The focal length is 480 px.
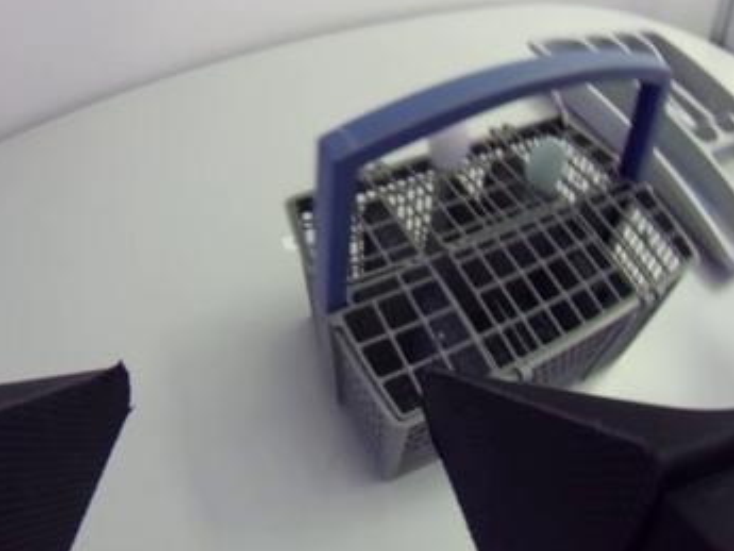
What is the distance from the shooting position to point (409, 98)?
17.2 cm

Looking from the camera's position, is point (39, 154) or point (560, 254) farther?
point (39, 154)

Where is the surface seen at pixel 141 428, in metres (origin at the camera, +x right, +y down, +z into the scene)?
(-0.158, 0.113, 0.307)

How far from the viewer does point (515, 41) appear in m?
0.65

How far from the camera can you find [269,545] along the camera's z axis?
0.26 metres

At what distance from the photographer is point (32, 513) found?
0.06 m

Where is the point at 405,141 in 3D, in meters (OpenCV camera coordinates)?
(0.015, -0.048, 0.168)

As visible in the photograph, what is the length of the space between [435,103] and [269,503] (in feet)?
0.83

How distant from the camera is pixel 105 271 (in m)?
0.39

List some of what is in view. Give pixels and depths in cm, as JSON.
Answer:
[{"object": "basket", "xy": [509, 292], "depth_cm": 23.9}]

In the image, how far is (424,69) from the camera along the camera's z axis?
587 millimetres

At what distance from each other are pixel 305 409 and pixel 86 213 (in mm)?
317

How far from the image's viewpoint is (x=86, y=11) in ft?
1.57

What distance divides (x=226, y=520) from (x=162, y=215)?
29.2 centimetres

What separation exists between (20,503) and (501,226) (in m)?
0.25

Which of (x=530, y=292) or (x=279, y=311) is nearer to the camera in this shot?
(x=530, y=292)

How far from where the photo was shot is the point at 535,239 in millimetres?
256

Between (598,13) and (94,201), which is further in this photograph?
(598,13)
